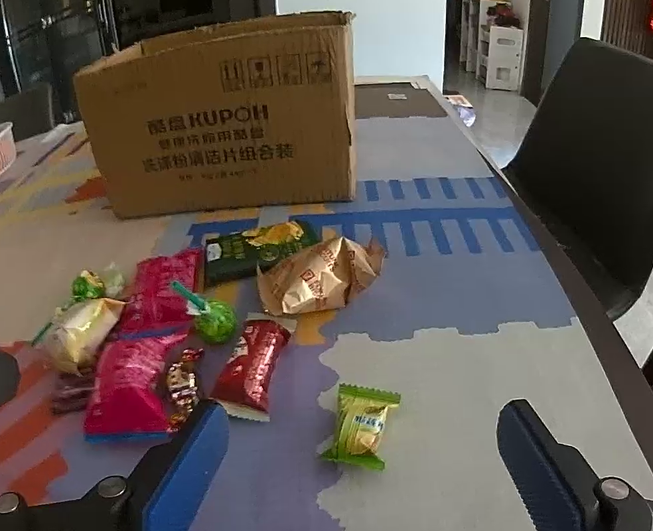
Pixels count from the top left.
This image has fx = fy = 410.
Q1. Tell me how far into the scene pixel (158, 250) sits, measured from the camera.
A. 14.9 cm
B. 31.4 cm
A1. B. 31.4 cm

Q2. Need depth of pixel (491, 384) from the camera.
A. 9.2 cm
B. 13.4 cm
C. 6.4 cm
D. 19.5 cm
A2. D. 19.5 cm

Q3. Please verify whether the lens is less than 60 cm from pixel (195, 100).
A. No
B. Yes
A3. B. Yes

